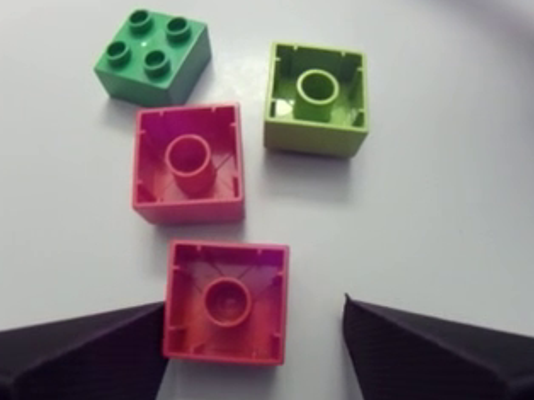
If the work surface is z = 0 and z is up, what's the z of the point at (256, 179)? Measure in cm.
About 0.0 cm
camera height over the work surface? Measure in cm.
About 12.3 cm
